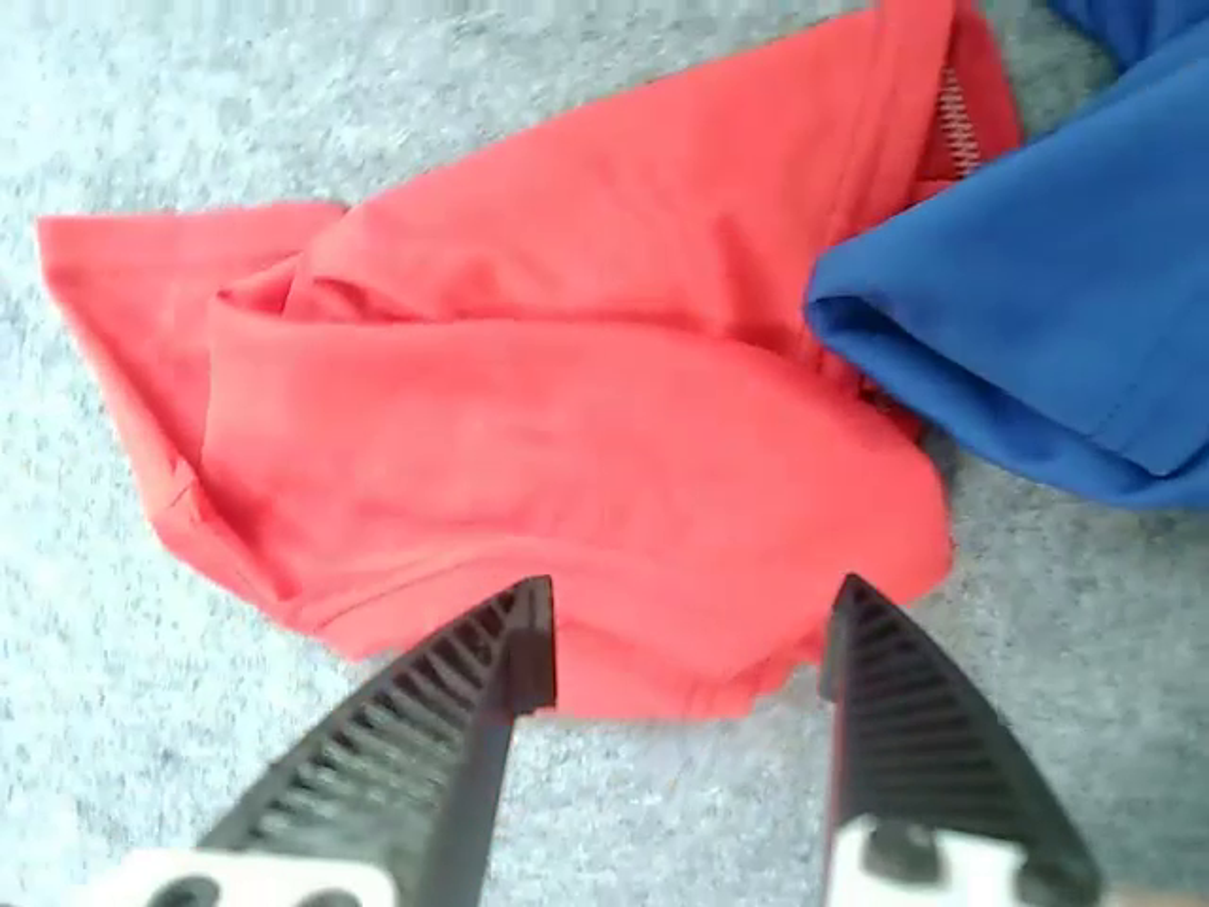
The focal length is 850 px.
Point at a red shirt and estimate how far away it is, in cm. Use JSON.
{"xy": [550, 418], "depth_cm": 22.5}
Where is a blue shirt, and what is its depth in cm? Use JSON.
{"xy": [1058, 322], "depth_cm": 18.7}
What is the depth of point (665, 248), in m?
0.229
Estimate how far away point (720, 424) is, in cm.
21.2
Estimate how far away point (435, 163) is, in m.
0.253
